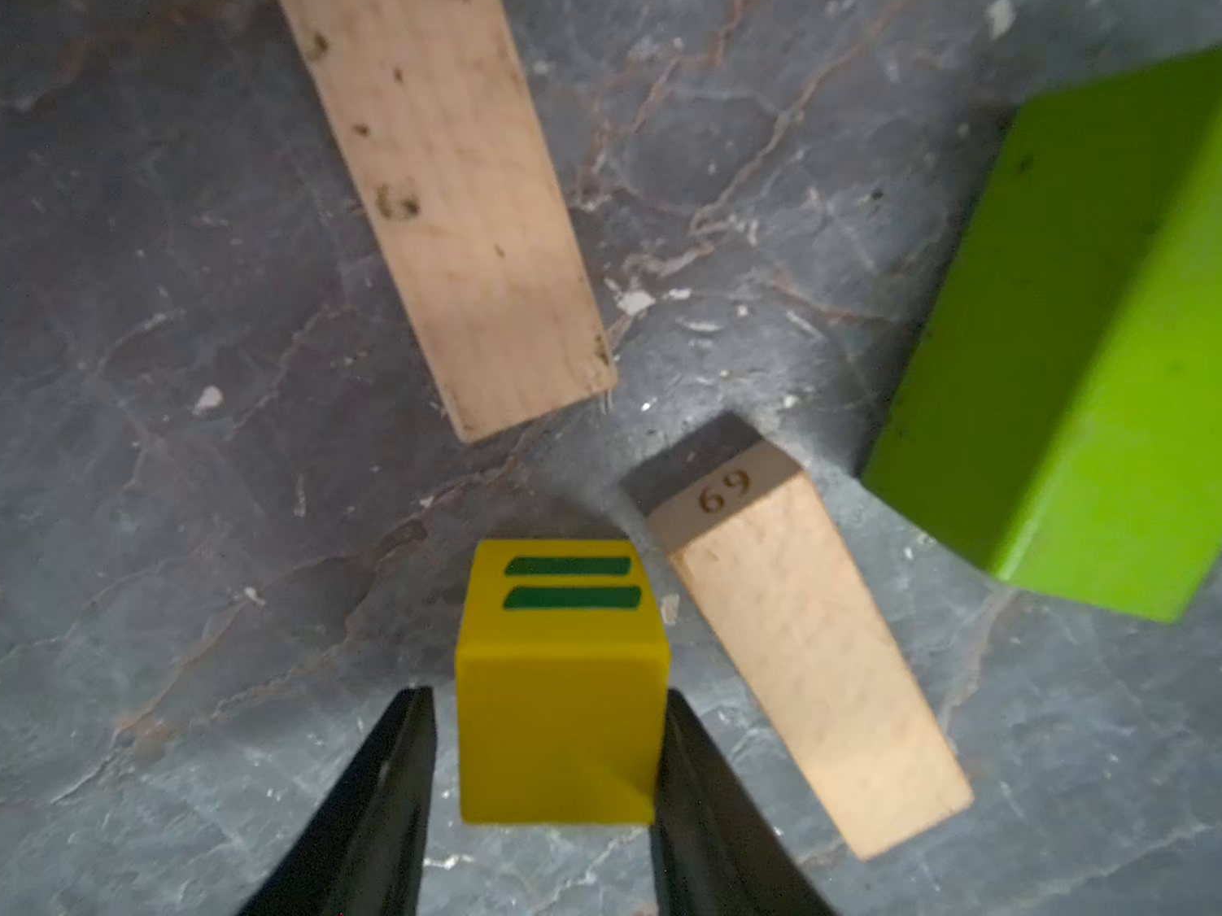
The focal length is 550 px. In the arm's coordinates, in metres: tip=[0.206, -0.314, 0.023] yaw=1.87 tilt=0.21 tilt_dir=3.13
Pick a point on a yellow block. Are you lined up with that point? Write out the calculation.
Yellow block: at (560, 656)
Going straight down, the gripper lands at: (532, 722)
Gap right in the image ≈ 0.003 m
Gap up in the image ≈ 0.026 m
Image right, in the arm's axes = (cos(yaw), sin(yaw)) = (cos(1.87), sin(1.87)) = (-0.295, 0.956)
Image up, in the arm's axes = (-sin(yaw), cos(yaw)) = (-0.956, -0.295)
Move = gap right · image right + gap up · image up = 0.003 · (-0.295, 0.956) + 0.026 · (-0.956, -0.295) = (-0.026, -0.005) m
Target = tip + move = (0.206, -0.314) + (-0.026, -0.005) = (0.180, -0.319) m
Distance to move = √((-0.026)² + (-0.005)²) = 0.026 m
Lined up (within 0.02 m)? 0.026 ≥ 0.02, so no
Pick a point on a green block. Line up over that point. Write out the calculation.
Green block: at (1097, 412)
Going straight down, the gripper lands at: (532, 722)
Gap right in the image ≈ 0.066 m
Gap up in the image ≈ 0.057 m
Image right, in the arm's axes = (cos(yaw), sin(yaw)) = (cos(1.87), sin(1.87)) = (-0.295, 0.956)
Image up, in the arm's axes = (-sin(yaw), cos(yaw)) = (-0.956, -0.295)
Move = gap right · image right + gap up · image up = 0.066 · (-0.295, 0.956) + 0.057 · (-0.956, -0.295) = (-0.074, 0.046) m
Target = tip + move = (0.206, -0.314) + (-0.074, 0.046) = (0.132, -0.268) m
Distance to move = √((-0.074)² + 0.046²) = 0.087 m
Lined up before moving (within 0.02 m)? 0.087 ≥ 0.02, so no
